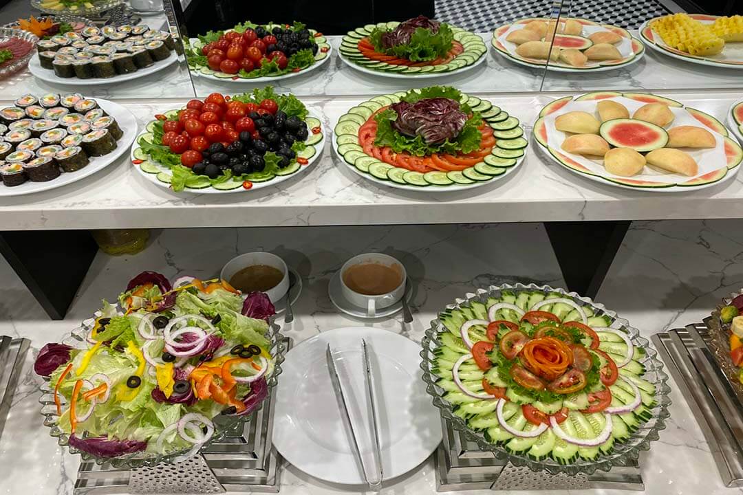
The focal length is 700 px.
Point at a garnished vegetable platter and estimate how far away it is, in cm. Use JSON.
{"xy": [159, 370], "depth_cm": 96.1}
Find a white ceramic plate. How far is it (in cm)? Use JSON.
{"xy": [322, 414], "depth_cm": 117.3}
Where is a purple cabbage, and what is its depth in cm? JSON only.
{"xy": [106, 446], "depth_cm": 94.2}
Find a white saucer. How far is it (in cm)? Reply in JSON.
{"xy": [360, 310], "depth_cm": 136.5}
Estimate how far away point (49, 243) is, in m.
1.370
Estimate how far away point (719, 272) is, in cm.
148.8
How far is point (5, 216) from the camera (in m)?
1.143
